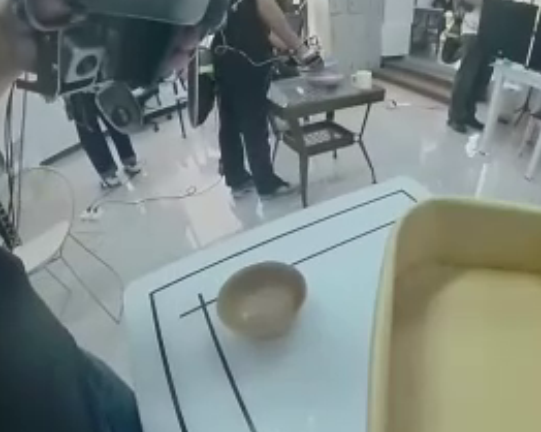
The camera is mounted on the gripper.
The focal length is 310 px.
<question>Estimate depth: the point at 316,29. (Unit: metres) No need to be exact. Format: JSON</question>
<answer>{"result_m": 4.4}</answer>
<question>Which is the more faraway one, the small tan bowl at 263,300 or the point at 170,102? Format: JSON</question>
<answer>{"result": "point at 170,102"}</answer>
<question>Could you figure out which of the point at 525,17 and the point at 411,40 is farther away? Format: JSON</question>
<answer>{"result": "point at 411,40"}</answer>
